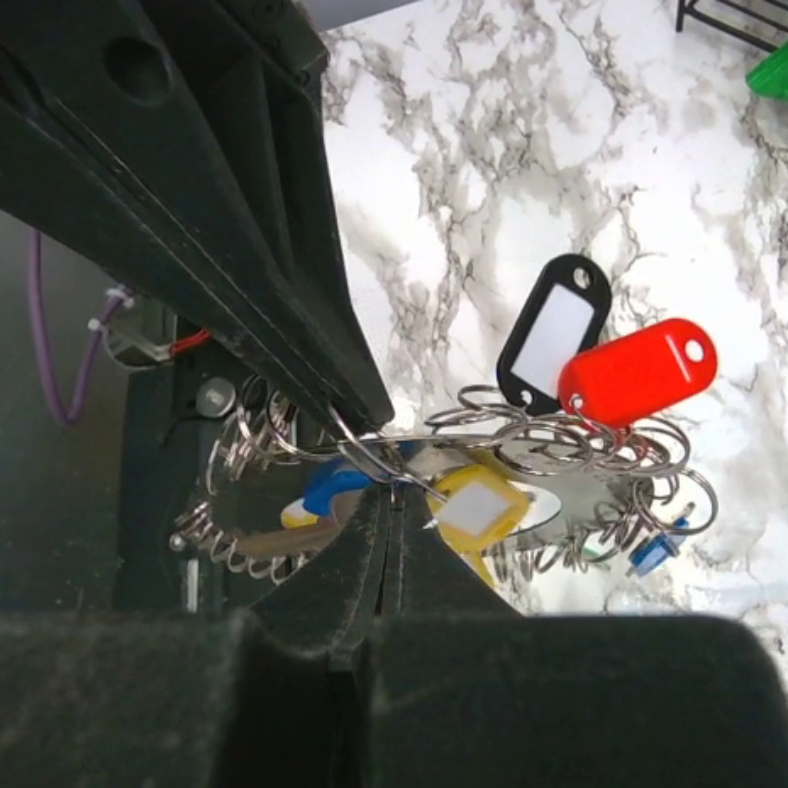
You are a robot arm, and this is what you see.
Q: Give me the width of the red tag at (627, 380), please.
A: 0.8 inches.
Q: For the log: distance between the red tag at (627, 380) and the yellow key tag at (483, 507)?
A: 2.0 inches.
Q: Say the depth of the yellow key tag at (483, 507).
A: 6.5 inches.
